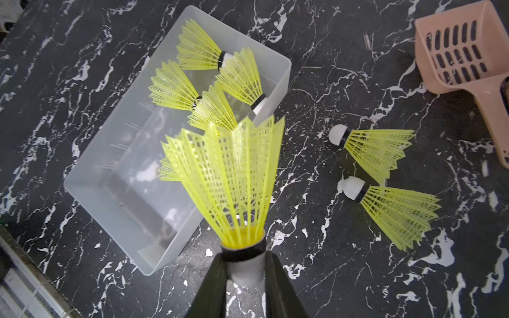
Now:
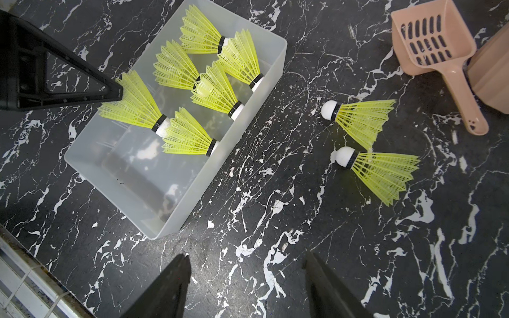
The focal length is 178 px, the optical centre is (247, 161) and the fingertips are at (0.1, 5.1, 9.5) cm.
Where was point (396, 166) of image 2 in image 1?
[412, 210]
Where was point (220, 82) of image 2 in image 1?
[217, 107]
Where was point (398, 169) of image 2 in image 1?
[413, 214]
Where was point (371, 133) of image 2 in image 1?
[383, 169]
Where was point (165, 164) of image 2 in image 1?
[164, 187]
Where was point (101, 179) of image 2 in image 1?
[102, 202]
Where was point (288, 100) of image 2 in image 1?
[292, 121]
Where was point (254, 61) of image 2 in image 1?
[255, 82]
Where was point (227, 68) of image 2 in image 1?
[226, 89]
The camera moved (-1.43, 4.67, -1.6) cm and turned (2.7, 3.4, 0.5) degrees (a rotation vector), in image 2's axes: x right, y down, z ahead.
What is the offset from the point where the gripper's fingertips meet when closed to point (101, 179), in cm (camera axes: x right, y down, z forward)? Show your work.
In image 1: (102, 202)
Lens distortion: small
Corrected for the turn = (102, 202) rotated by (-2.7, -3.4, -0.5) degrees = (82, 215)
Parallax in y = 215 - 179 = 36 px
Pixels from centre = 215 - 161 = 54 px
Depth = (focal length * move down - pixels from centre * move ahead) / parallax = (178 * 4.67 - 54 * (-1.6)) / 36 = (831.26 - (-86.4)) / 36 = 917.66 / 36 = 25.5 cm
Right of the camera ≈ -20.8 cm
Down from the camera ≈ 2.4 cm
From the fingertips = (right, down, depth) - fingertips = (-20.8, 2.4, 25.5) - (0.1, 5.1, 9.5) = (-20.9, -2.7, 16.0) cm
Between the fingers? no
